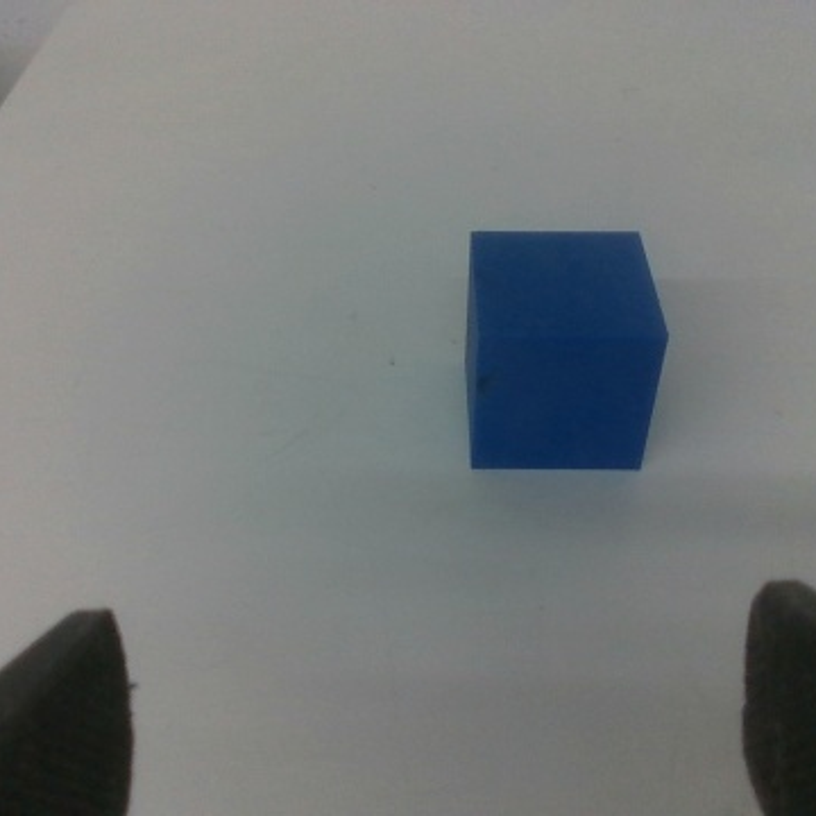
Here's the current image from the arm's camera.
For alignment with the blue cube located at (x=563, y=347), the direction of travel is right.
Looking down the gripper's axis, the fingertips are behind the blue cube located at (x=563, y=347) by 144 mm.
